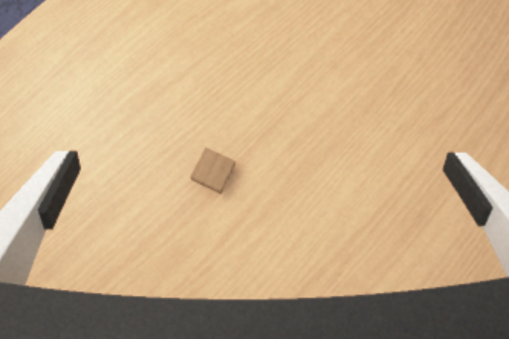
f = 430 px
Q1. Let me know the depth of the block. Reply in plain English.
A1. It's roughly 35.1cm from the lens.

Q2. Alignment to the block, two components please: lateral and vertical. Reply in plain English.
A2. 2.4cm to the left and 14.5cm down to line up with the block.

